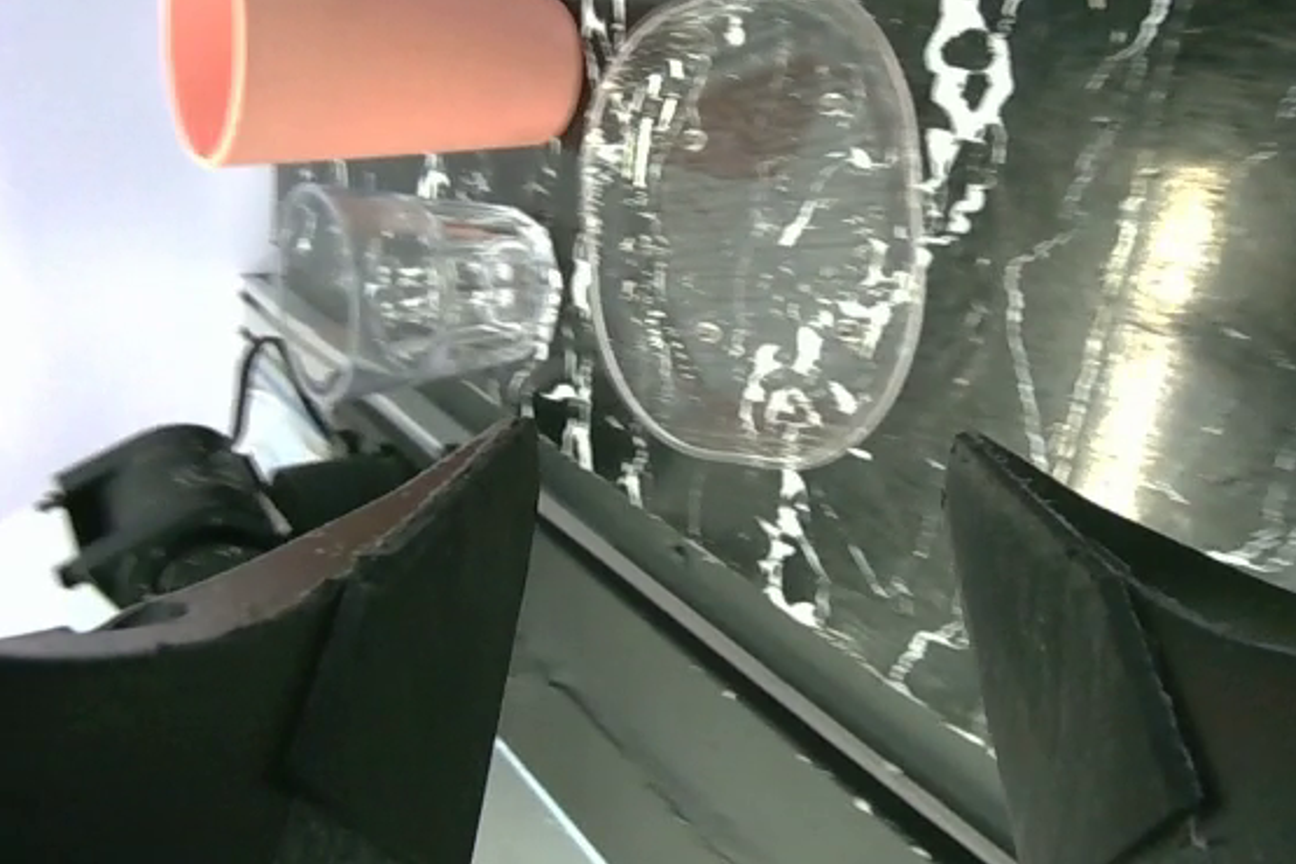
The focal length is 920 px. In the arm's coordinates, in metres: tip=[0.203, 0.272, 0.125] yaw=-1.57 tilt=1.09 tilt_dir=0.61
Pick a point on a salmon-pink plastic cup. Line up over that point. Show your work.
Salmon-pink plastic cup: pixel (318, 40)
Where the gripper would land: (1076, 391)
Offset right in the image ~ -0.186 m
Offset up in the image ~ 0.102 m
Image right, in the arm's axes = (cos(yaw), sin(yaw)) = (cos(-1.57), sin(-1.57)) = (0.001, -1.000)
Image up, in the arm's axes = (-sin(yaw), cos(yaw)) = (1.000, 0.001)
Move = offset right * image right + offset up * image up = -0.186 * (0.001, -1.000) + 0.102 * (1.000, 0.001) = (0.102, 0.186) m
Target = tip + move = (0.203, 0.272) + (0.102, 0.186) = (0.305, 0.458) m
Distance to move = sqrt(0.102**2 + 0.186**2) = 0.212 m
Lined up to begin with (within 0.02 m)? 0.212 >= 0.02, so no
